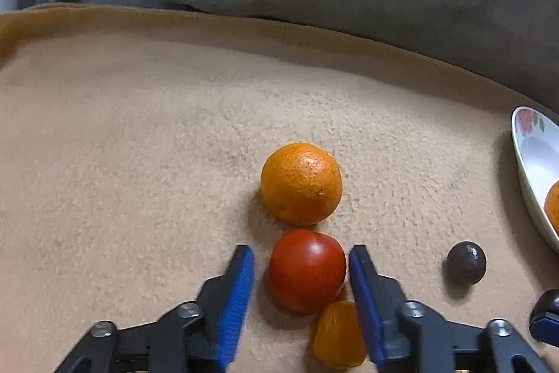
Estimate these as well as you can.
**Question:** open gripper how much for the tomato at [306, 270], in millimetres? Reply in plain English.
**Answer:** Edge to edge, the tomato at [306, 270] spans 30 mm.

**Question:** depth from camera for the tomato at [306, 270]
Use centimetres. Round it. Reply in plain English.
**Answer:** The tomato at [306, 270] is at a depth of 10 cm.

